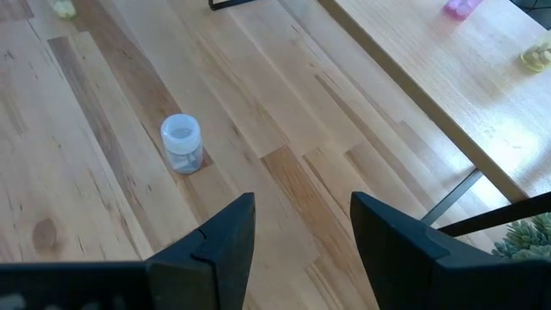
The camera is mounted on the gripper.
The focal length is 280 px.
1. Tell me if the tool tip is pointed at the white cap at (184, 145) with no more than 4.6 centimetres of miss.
nope
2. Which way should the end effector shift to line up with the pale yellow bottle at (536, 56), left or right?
right
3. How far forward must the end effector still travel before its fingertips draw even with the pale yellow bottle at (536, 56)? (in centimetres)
14.9
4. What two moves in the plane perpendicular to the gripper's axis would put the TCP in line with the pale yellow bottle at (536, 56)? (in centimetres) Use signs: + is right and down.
20.1, -5.3
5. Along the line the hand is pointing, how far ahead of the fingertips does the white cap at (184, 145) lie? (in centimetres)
12.7
